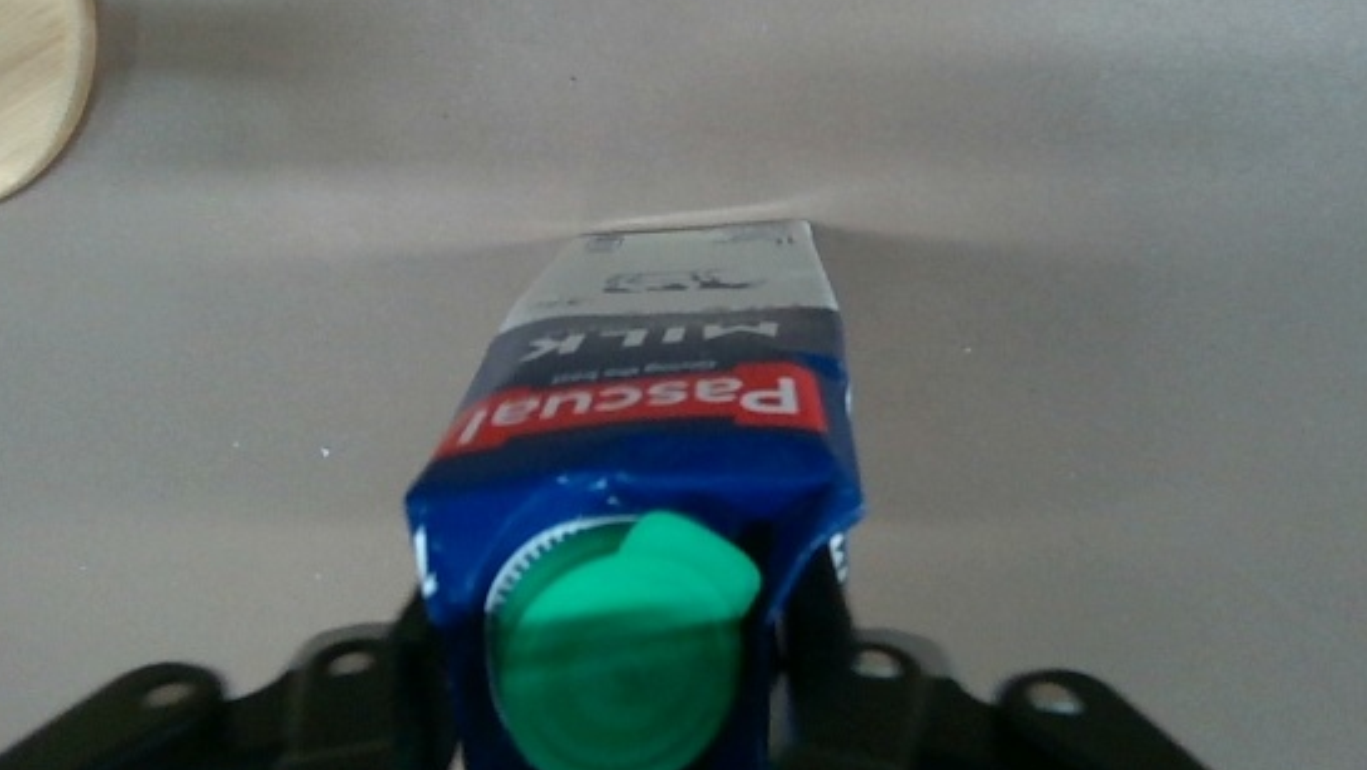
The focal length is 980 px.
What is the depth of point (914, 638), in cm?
33.7
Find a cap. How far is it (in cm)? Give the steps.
Location: (615, 635)
Edges: (490, 653), (741, 653)
Span in the image = 741 - 490 = 251 px
True span ~ 3.1 cm
Distance = focal length * true span / span in the image = 980 * 3.1 / 251 = 12.1 cm
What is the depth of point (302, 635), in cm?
33.7
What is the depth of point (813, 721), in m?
0.105
